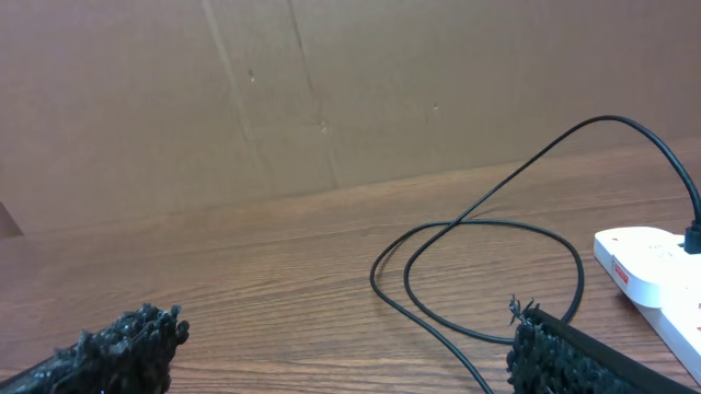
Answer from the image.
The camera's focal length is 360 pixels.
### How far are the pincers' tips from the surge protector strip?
approx. 274 millimeters

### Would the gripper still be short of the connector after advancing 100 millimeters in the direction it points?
yep

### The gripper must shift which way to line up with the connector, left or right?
right

